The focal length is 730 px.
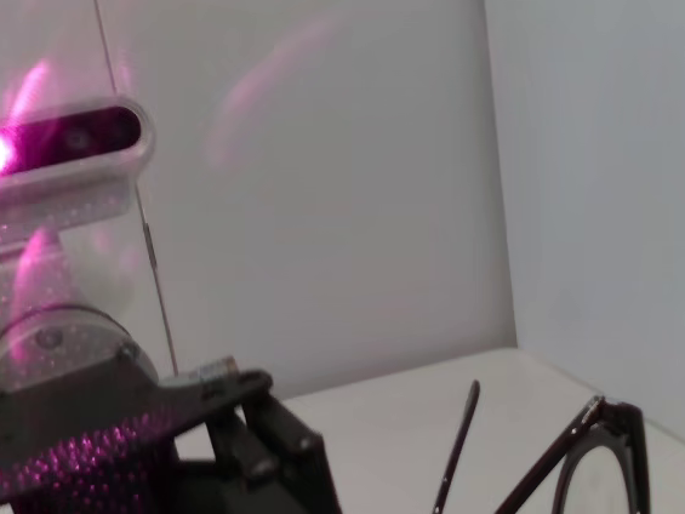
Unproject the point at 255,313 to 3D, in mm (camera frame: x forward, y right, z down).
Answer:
(840, -100, 64)

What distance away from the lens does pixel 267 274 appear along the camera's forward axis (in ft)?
2.747

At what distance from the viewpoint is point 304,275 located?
0.850m

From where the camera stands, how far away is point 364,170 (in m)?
0.845

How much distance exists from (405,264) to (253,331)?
0.196 metres

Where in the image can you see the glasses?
[600, 473]

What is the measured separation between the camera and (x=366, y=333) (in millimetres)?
879

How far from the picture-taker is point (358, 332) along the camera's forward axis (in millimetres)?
876

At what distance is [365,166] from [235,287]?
0.203 metres

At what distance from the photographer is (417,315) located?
0.893 m

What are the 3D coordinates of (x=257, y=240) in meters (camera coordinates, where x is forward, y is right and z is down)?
(0.828, -0.096, -0.018)

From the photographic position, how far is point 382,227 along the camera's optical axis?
0.864 meters

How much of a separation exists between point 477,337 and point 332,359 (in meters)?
0.188

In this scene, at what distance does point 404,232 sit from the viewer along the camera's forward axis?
87.1 centimetres

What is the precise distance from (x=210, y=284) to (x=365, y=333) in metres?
0.195
